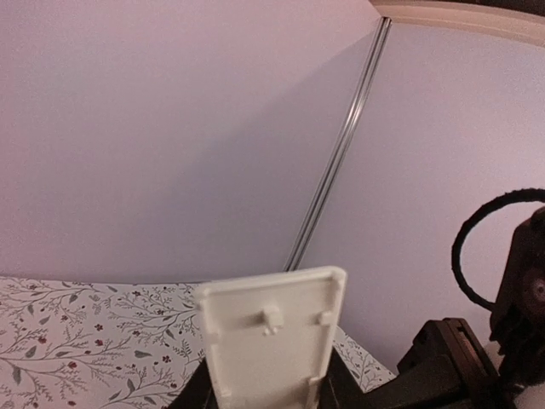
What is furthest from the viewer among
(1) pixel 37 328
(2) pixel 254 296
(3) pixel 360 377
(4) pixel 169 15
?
(3) pixel 360 377

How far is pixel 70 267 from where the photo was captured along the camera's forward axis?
1.696 ft

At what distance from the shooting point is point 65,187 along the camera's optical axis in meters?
0.461

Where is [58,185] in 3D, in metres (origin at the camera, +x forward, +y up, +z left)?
(0.452, 0.029, 0.402)

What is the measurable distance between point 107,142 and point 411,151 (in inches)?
29.00

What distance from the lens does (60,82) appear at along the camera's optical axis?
386mm

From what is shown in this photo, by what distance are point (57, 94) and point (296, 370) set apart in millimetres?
547

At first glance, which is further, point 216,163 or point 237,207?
point 237,207

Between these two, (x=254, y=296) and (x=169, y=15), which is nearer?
(x=254, y=296)

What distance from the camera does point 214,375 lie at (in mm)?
65

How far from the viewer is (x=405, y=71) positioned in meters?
0.748

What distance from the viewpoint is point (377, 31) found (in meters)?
0.796

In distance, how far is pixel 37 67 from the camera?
13.73 inches

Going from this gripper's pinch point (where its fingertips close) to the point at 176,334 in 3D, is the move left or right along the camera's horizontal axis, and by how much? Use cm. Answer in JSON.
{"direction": "left", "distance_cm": 18.7}

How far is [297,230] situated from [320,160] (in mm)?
236

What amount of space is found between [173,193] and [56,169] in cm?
25.8

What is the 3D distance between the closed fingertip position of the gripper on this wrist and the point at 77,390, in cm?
42.6

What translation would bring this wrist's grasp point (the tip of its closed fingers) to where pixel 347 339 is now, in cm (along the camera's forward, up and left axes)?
(61.4, -32.5, -21.1)

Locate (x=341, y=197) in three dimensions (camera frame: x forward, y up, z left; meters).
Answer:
(0.884, 0.010, -0.221)

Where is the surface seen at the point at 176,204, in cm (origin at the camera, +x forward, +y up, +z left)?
(63.0, -1.0, 20.9)

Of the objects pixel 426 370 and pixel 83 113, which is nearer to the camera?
pixel 426 370

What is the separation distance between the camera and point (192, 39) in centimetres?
50.1

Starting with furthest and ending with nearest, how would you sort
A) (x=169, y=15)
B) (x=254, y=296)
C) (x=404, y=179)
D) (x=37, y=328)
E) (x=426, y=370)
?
(x=404, y=179), (x=169, y=15), (x=37, y=328), (x=426, y=370), (x=254, y=296)

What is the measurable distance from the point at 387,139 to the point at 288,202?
34.6 cm

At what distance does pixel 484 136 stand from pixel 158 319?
86.6 centimetres

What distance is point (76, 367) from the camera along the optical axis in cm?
34.1

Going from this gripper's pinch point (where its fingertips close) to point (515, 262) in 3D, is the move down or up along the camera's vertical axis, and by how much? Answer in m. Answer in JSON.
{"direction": "up", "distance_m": 0.032}
